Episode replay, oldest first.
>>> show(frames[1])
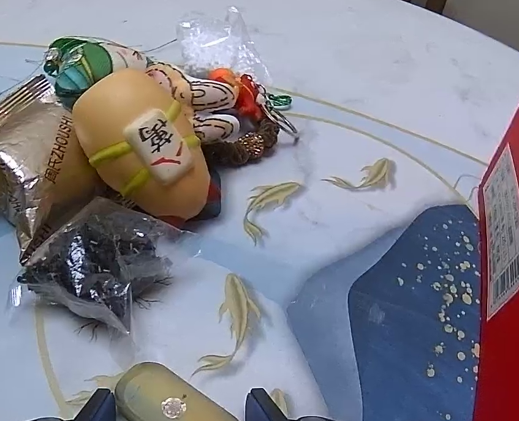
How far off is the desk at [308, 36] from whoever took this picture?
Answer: Around 0.389 m
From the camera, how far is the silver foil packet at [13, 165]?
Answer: Around 0.180 m
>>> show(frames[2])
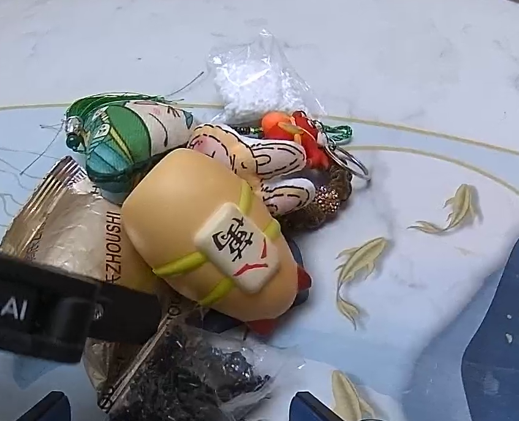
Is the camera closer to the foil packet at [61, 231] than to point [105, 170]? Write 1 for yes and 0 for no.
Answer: 1
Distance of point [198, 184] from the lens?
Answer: Around 0.158 m
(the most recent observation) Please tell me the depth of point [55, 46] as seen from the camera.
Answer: Around 0.387 m
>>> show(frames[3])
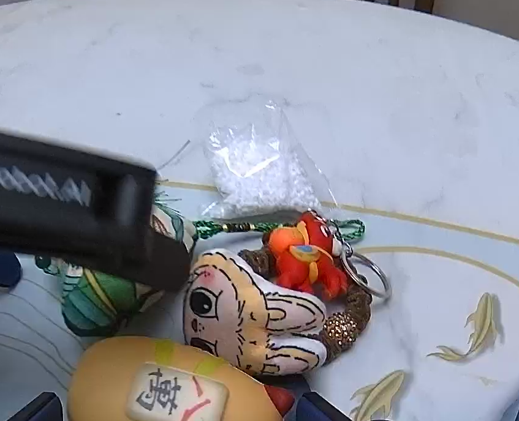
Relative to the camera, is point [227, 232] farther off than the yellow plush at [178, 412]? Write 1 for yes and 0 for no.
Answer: 1
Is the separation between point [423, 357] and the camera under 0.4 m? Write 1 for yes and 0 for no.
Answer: 1
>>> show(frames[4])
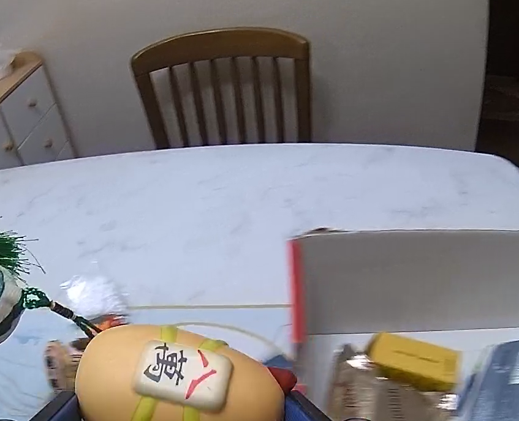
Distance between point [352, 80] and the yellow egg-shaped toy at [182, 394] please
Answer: Around 1.266 m
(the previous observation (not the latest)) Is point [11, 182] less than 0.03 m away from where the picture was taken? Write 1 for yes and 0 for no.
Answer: 0
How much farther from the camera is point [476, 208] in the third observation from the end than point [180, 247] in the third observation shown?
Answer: 0.070 m
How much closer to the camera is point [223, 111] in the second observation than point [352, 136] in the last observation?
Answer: 1.100 m
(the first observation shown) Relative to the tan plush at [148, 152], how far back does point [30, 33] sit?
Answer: Around 0.173 m
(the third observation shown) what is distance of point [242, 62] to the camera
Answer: Around 0.351 m
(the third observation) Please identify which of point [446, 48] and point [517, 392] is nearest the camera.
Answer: Point [517, 392]
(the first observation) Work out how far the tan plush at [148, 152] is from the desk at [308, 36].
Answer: Around 0.261 m
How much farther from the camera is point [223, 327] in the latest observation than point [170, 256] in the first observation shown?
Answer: 0.199 m
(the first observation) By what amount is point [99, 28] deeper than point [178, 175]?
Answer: Around 0.175 m
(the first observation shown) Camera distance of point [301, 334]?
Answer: Around 0.190 m
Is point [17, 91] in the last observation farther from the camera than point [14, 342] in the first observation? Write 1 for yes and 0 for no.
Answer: 1
